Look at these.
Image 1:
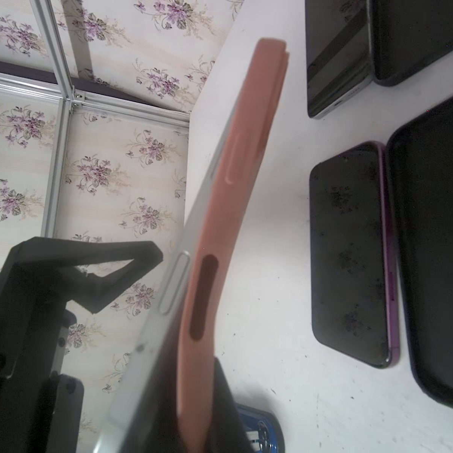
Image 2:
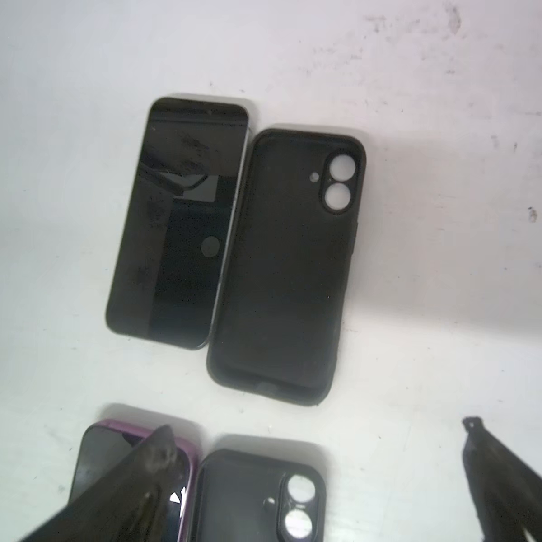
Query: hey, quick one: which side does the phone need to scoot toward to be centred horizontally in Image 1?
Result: left
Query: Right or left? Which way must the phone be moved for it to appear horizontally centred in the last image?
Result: right
